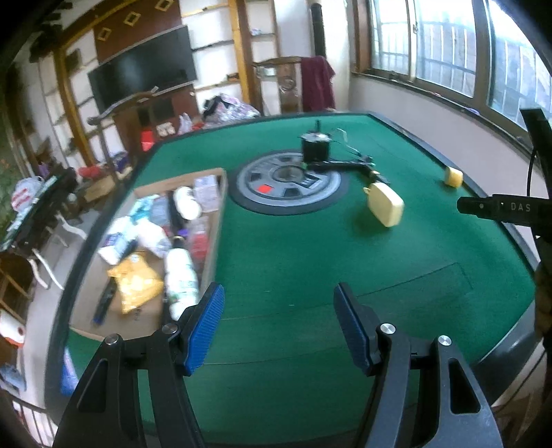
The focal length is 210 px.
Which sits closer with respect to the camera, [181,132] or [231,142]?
[231,142]

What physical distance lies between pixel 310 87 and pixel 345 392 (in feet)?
4.541

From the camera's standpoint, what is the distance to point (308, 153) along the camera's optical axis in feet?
1.261

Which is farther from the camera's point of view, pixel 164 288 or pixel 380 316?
pixel 164 288

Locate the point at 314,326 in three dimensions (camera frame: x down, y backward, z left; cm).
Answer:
(9.1, -19.3, -3.7)

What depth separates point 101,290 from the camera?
23.1 cm

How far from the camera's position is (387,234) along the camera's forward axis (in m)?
0.264

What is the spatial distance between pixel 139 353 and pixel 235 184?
34.7 cm

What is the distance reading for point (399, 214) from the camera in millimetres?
249

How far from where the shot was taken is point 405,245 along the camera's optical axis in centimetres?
24.7

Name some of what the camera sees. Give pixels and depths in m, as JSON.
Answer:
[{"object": "black arm-like fixture", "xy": [359, 165], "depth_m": 0.376}, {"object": "green table", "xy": [293, 262], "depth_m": 0.250}, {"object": "black cylinder", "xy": [315, 147], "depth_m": 0.371}, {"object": "grey round weight plate", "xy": [288, 184], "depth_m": 0.359}, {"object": "yellow packet", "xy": [136, 281], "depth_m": 0.206}, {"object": "cardboard box", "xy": [214, 227], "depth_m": 0.259}]

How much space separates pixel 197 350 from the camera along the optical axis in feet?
0.231

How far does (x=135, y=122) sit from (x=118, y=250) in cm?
84.5

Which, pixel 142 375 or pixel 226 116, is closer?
pixel 142 375

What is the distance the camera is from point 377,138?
49.8cm

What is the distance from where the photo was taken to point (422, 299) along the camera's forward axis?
19.2 cm

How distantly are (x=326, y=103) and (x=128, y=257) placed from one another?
132.0 cm

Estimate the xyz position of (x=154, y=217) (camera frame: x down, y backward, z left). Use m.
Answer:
(-0.026, -0.284, 0.186)
